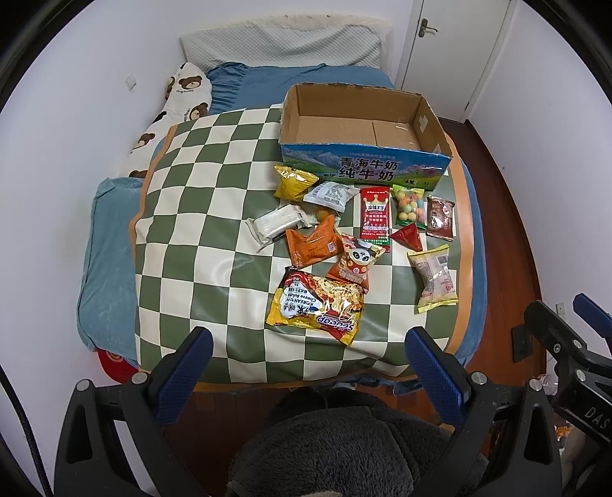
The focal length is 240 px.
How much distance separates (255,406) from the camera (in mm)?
1092

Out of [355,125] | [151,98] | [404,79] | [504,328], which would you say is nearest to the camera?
[355,125]

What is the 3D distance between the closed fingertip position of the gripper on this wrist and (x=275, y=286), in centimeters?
35.7

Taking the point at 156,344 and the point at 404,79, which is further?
the point at 404,79

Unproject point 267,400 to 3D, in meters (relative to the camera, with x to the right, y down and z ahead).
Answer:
(-0.221, 0.776, 1.107)

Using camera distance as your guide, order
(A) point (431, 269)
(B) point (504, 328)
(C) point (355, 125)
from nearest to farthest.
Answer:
(A) point (431, 269), (C) point (355, 125), (B) point (504, 328)

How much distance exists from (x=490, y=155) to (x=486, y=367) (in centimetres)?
185.4

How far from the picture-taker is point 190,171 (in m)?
0.60

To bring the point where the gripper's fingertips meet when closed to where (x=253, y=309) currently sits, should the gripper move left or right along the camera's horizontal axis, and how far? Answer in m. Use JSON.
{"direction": "left", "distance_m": 0.111}

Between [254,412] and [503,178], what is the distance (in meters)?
2.62

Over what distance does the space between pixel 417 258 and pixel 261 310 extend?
0.33 meters

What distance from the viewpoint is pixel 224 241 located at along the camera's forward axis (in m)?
0.52

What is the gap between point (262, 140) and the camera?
598 mm

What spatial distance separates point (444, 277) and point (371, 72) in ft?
5.56

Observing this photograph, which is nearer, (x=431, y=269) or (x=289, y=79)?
(x=431, y=269)

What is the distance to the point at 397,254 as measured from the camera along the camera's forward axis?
17.89 inches

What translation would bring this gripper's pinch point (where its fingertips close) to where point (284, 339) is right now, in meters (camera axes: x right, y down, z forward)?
(-0.048, 0.125, 0.314)

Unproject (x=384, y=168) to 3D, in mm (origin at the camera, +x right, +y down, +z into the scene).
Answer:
(152, -179, 426)

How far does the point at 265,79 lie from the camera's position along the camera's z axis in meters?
1.29

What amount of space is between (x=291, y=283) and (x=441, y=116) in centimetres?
247.7

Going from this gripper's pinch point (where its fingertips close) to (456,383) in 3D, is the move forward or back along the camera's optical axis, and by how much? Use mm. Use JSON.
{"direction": "back", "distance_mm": 25}

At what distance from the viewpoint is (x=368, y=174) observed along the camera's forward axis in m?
0.45

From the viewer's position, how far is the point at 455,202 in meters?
0.46

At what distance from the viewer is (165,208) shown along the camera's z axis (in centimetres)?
56.6

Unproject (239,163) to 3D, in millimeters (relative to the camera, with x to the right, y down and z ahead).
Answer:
(-189, -261, 587)

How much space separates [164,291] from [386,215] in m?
0.54

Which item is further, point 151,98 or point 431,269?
point 151,98
